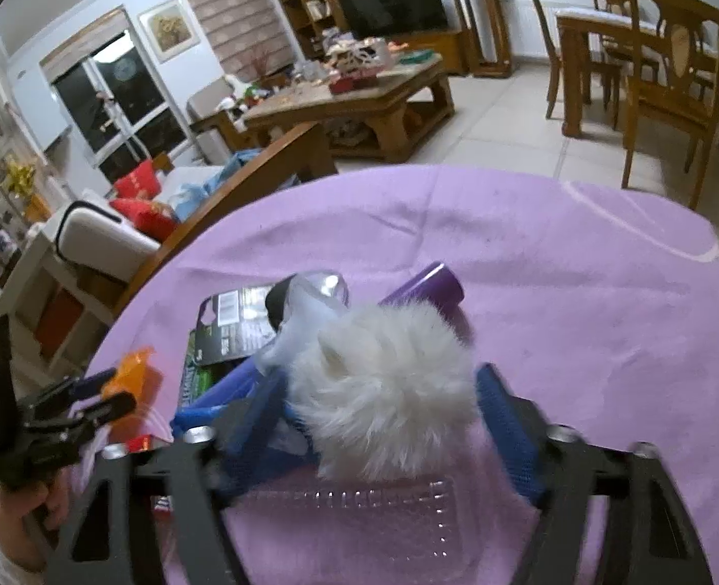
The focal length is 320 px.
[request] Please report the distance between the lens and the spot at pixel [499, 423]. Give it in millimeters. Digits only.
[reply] 84
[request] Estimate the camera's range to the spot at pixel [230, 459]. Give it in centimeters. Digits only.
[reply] 6.7
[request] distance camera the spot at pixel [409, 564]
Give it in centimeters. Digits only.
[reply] 10.7
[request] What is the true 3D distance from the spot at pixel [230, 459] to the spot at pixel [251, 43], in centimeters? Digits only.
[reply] 426.5
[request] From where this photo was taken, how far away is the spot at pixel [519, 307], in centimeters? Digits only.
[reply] 17.1
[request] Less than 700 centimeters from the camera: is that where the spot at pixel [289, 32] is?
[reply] yes
